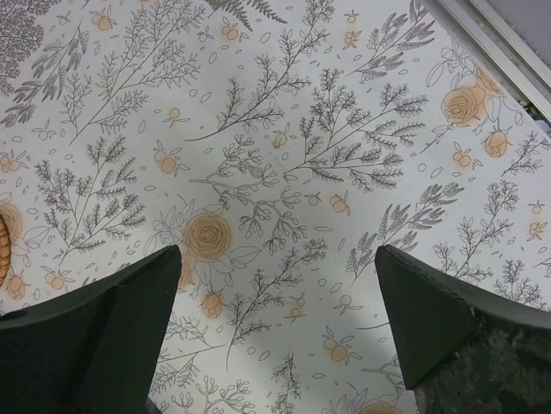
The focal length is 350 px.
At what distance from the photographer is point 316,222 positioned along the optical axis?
0.270 metres

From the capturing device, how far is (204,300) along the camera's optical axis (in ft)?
0.915

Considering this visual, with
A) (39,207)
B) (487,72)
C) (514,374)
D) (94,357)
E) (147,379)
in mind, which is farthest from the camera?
(39,207)

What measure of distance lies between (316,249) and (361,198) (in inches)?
2.08

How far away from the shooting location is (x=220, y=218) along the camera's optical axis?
0.911 ft

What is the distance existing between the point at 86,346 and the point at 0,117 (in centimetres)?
31.1

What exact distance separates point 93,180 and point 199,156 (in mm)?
94

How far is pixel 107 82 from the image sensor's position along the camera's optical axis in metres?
0.288

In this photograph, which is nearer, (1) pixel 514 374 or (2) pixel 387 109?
(1) pixel 514 374

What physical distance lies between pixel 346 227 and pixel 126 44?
0.767ft

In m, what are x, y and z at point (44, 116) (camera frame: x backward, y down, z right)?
(-0.293, -0.076, -0.196)

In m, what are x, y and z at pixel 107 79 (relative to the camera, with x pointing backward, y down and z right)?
(-0.288, -0.106, -0.139)

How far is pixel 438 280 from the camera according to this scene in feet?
0.327

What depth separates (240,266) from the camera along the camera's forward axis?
0.276 metres

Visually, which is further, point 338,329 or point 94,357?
point 338,329

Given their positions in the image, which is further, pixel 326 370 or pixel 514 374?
pixel 326 370

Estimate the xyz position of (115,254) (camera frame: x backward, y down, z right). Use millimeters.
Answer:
(-286, 40, -133)

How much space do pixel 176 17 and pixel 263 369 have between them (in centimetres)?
29.4

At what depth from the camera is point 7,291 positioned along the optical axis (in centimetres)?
29.6

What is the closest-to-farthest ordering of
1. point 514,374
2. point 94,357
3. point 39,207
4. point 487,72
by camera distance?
point 514,374 < point 94,357 < point 487,72 < point 39,207

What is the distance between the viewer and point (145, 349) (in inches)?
4.40

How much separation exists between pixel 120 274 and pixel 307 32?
239 millimetres

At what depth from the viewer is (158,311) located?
123 mm
